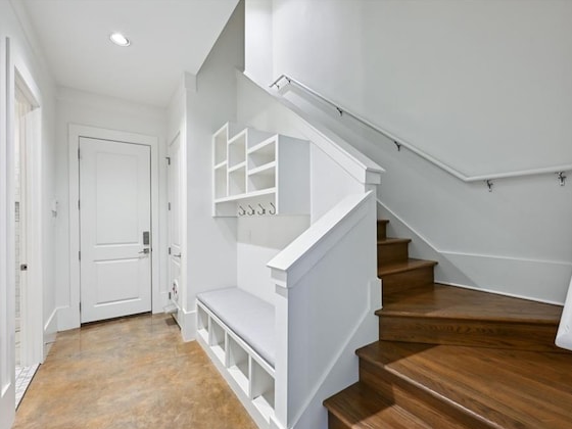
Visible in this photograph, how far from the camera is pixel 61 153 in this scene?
125 inches

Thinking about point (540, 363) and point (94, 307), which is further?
point (94, 307)

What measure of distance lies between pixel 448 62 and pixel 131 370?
3498mm

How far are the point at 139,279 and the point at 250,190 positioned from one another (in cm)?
217

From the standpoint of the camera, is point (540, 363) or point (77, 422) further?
point (77, 422)

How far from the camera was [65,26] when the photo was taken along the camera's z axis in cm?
218

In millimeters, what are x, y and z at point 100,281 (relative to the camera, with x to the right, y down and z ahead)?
(-2153, 779, 3342)

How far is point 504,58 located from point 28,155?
3.69 metres

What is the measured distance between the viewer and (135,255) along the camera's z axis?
3507mm

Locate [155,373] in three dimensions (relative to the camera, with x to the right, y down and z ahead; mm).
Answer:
(-1027, 1257, 2258)

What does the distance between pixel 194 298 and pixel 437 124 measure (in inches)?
108

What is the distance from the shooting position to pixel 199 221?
294 centimetres

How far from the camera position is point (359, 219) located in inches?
61.2

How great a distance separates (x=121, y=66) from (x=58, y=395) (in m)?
2.77

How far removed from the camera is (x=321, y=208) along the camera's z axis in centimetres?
193

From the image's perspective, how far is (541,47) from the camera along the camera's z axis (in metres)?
1.71

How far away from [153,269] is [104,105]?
6.67ft

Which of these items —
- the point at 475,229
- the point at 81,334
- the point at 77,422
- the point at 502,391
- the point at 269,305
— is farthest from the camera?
the point at 81,334

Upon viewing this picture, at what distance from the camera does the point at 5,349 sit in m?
1.63

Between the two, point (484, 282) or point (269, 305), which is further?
point (269, 305)

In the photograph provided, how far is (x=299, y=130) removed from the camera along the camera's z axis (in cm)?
210

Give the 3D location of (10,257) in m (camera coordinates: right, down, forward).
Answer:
(-1.64, 0.26, 1.72)

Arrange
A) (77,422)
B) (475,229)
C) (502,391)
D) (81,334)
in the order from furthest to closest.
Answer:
(81,334) > (475,229) > (77,422) > (502,391)
